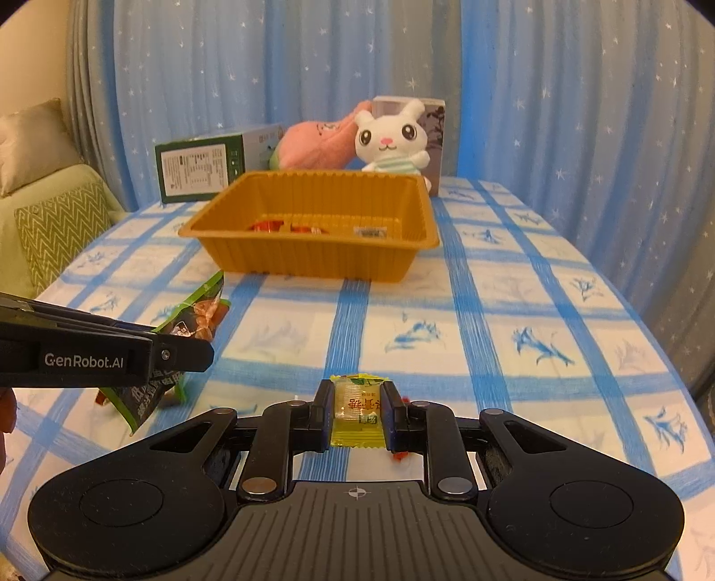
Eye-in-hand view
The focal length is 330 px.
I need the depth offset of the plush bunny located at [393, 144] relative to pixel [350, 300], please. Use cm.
Approximately 16.1 cm

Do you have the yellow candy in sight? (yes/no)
Yes

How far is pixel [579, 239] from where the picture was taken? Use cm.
Approximately 71.3 cm

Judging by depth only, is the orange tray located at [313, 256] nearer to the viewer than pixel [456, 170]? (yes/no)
Yes

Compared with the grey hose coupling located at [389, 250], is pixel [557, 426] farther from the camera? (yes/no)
Not in frame

